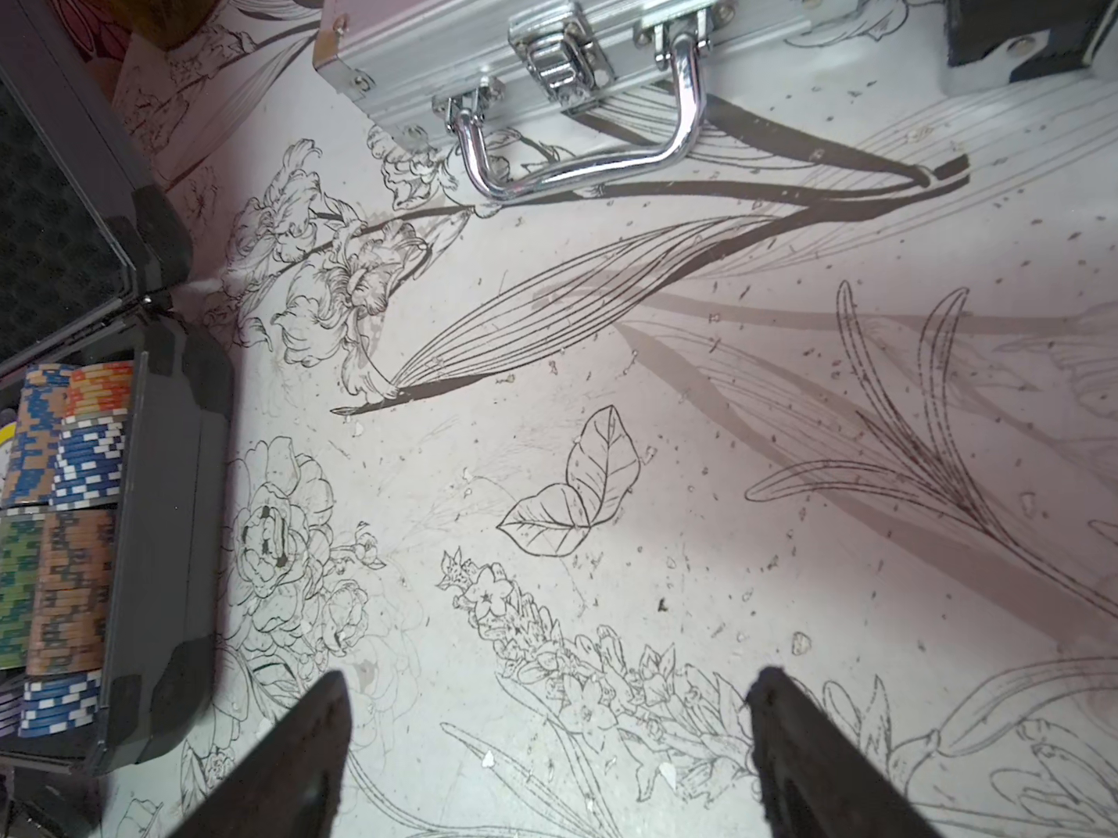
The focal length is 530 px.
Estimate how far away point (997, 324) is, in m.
0.150
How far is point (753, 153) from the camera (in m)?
0.194
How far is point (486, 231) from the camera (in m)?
0.249
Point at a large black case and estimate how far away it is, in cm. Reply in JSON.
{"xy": [1, 243], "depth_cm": 31.2}
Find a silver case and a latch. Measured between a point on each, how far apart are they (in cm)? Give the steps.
Silver case: at (423, 57), depth ≈ 21.7 cm
Latch: at (558, 51), depth ≈ 19.8 cm
Gap in the image plane ≈ 5.6 cm
Depth gap = 21.7 - 19.8 = 1.9 cm
Distance = sqrt(gap in the image plane^2 + depth gap^2) = sqrt(5.6^2 + 1.9^2) = 5.9 cm
